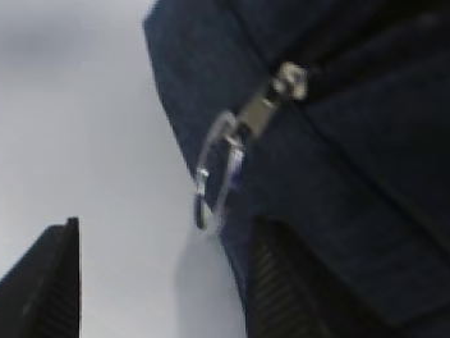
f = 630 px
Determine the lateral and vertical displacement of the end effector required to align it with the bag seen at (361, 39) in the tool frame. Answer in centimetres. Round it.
right by 4 centimetres / up by 4 centimetres
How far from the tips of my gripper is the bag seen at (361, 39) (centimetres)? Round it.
6 centimetres
